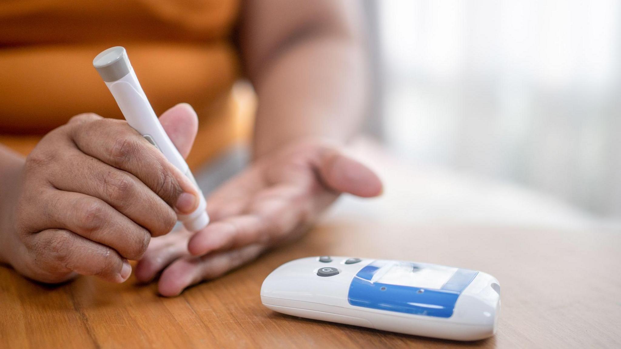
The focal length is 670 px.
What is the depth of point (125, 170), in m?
0.334
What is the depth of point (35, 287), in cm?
36.5
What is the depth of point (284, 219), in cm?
42.2
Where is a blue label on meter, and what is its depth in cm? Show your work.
Location: (409, 287)
Edges: (350, 287), (466, 286)
Span in pixels = √((466 - 350)² + (287 - 286)²) = 116 px
Real span ≈ 5.3 cm
Distance = focal length · real span / span in pixels = 670 · 5.3 / 116 = 30.6 cm
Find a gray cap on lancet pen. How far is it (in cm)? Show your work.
Location: (112, 64)
Edges: (98, 72), (126, 55)
Span in pixels = √((126 - 98)² + (72 - 55)²) = 33 px
Real span ≈ 1.6 cm
Distance = focal length · real span / span in pixels = 670 · 1.6 / 33 = 32.5 cm
